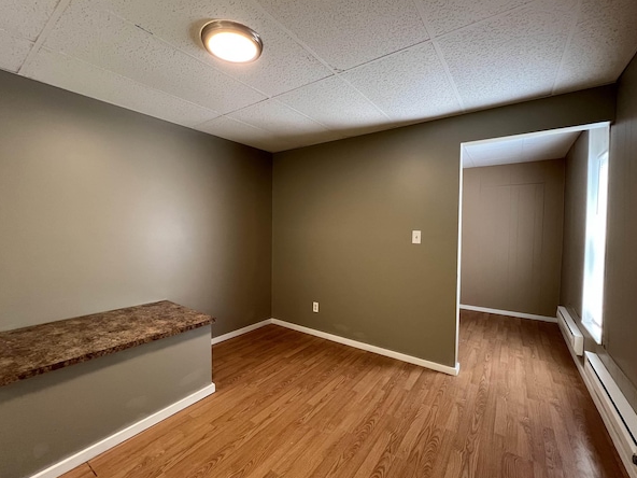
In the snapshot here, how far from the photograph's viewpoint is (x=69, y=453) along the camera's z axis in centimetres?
158

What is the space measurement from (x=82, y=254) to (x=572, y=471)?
3.61 m

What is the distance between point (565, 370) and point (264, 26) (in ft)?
12.2

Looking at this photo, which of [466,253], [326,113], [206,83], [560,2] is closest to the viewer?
[560,2]

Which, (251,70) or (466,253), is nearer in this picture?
(251,70)

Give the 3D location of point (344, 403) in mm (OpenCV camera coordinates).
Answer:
(209, 1286, 2171)

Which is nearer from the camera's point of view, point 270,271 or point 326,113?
point 326,113

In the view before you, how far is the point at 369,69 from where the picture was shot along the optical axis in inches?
69.0

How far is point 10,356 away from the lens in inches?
61.3

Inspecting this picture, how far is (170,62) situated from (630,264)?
3.06m

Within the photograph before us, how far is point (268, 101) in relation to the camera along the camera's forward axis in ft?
7.33

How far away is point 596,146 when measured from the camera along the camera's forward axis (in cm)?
266

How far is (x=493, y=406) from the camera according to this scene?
2.12m

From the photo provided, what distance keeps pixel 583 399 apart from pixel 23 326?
4261 mm

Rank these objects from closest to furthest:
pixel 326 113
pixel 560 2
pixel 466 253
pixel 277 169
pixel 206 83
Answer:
pixel 560 2
pixel 206 83
pixel 326 113
pixel 277 169
pixel 466 253

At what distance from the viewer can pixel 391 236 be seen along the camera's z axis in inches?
114

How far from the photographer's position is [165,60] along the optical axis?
1686 mm

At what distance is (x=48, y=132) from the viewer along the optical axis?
206 centimetres

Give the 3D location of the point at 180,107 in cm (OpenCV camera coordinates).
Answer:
(-120, -115, 238)

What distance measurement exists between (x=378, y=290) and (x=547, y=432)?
1.63m

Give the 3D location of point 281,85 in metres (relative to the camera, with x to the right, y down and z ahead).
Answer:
(-0.27, -1.11, 1.97)

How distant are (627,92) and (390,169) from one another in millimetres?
1677

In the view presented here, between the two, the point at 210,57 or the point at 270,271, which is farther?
the point at 270,271
